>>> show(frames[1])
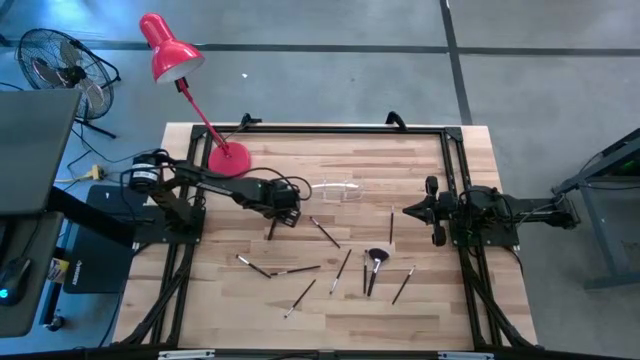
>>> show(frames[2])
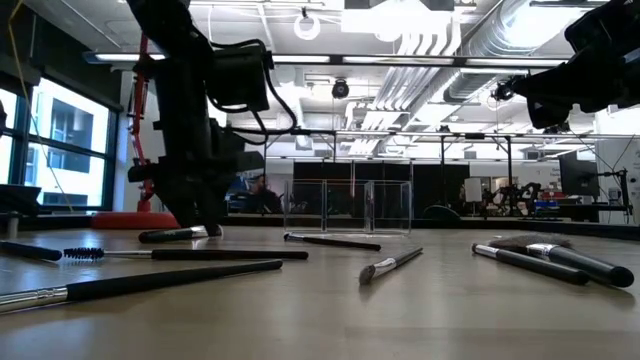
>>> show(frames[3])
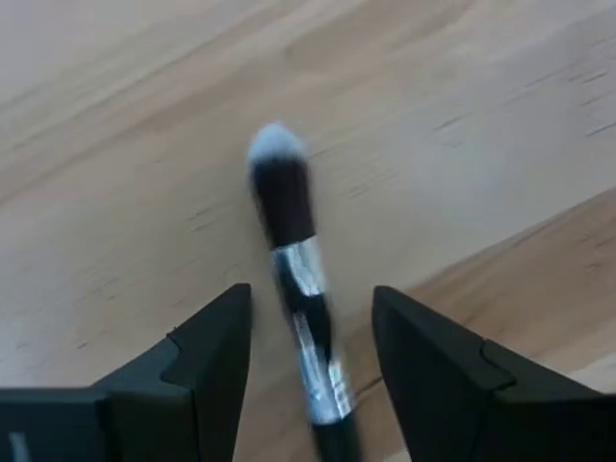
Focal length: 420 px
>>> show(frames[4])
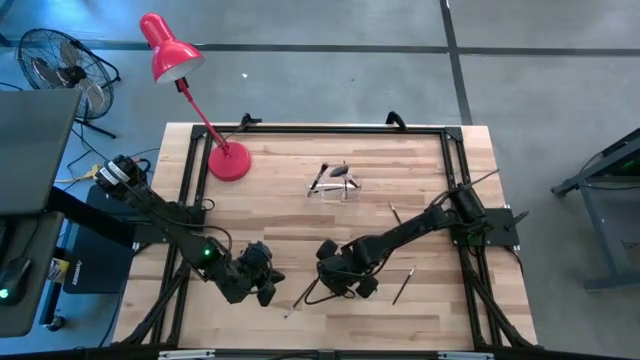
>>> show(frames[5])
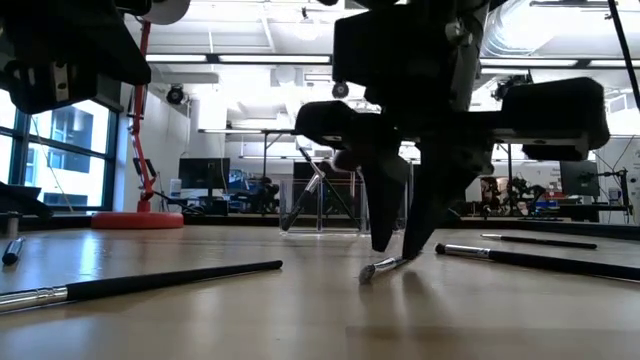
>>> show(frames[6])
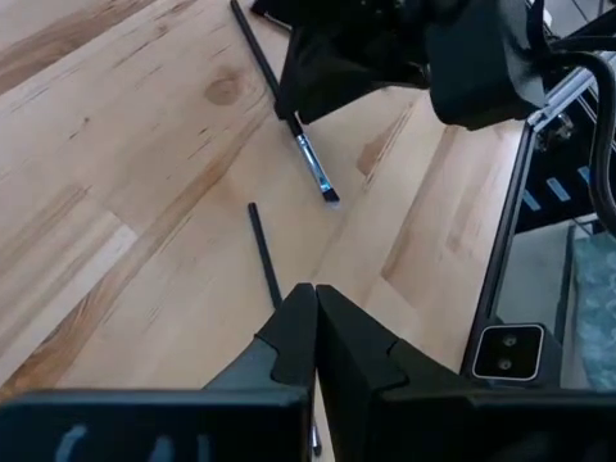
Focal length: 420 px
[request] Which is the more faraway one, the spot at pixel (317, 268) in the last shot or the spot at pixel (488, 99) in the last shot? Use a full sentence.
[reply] Between the spot at pixel (488, 99) in the last shot and the spot at pixel (317, 268) in the last shot, the one that lies farther from the camera is the spot at pixel (317, 268) in the last shot.
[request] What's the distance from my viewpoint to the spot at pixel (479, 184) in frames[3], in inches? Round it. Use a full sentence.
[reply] The range from the camera to the spot at pixel (479, 184) in frames[3] is 4 inches.
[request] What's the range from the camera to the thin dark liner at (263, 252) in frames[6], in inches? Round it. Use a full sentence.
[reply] The thin dark liner at (263, 252) in frames[6] is at a depth of 9 inches.
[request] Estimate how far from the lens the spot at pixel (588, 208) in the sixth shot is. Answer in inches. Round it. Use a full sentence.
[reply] The spot at pixel (588, 208) in the sixth shot has a depth from the camera of 25 inches.
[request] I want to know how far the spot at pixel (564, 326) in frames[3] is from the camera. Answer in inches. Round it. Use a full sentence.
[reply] In camera coordinates, the spot at pixel (564, 326) in frames[3] has a depth of 5 inches.
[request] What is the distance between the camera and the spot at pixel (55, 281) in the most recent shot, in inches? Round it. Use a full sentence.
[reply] The spot at pixel (55, 281) in the most recent shot is at a depth of 7 inches.
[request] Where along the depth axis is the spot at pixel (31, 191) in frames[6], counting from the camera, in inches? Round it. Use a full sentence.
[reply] The distance from the camera to the spot at pixel (31, 191) in frames[6] is 7 inches.
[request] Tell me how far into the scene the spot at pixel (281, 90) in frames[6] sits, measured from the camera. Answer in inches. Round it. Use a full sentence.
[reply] Looking through the camera, the spot at pixel (281, 90) in frames[6] is about 10 inches away.
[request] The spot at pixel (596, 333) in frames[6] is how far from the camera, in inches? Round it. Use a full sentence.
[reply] The z-distance from the camera to the spot at pixel (596, 333) in frames[6] is 86 inches.
